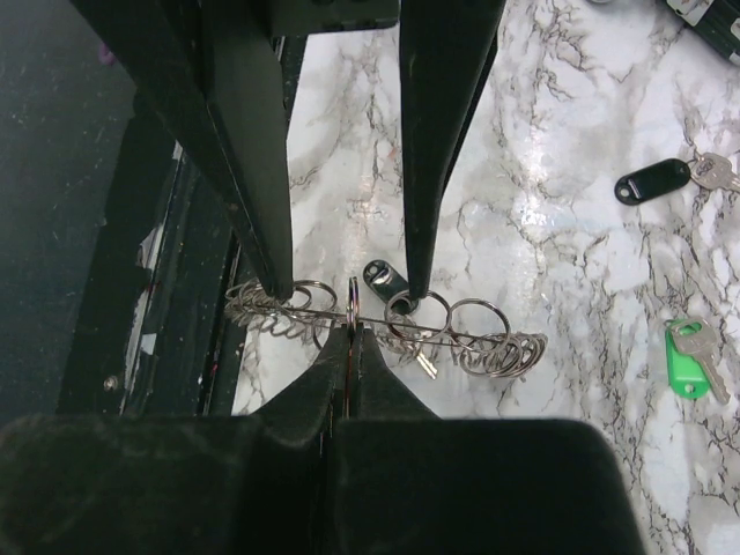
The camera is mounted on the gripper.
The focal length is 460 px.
Operator: Tell me the distance from the camera to the surface at column 110, row 294. [mm]
Robot: 372 millimeters or so.
Operator: Which is the more distant of the surface at column 599, row 354 and the surface at column 508, row 45?
Robot: My answer is the surface at column 508, row 45.
Operator: The surface at column 110, row 294 is how far from the surface at column 508, row 45? [mm]
Robot: Around 376 millimeters.
Operator: How long would a straight line from the surface at column 599, row 354 to the surface at column 546, row 502 be? [mm]
Robot: It's about 298 millimeters.
Operator: How far from the camera would you say the surface at column 398, row 221 is? [mm]
Robot: Approximately 338 millimeters.
